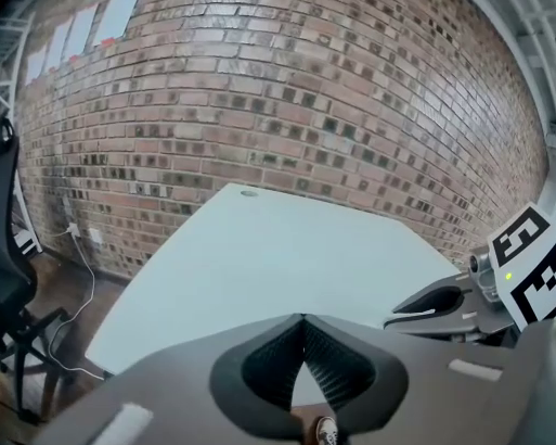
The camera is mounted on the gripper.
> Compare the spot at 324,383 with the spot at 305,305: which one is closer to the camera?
The spot at 324,383.
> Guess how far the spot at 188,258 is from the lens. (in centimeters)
21.9 cm.
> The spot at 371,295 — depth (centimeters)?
21.0 cm.
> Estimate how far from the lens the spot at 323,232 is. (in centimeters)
37.7 cm.
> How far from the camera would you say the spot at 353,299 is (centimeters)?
20.1 cm.
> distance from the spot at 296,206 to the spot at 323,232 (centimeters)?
15.6 cm.
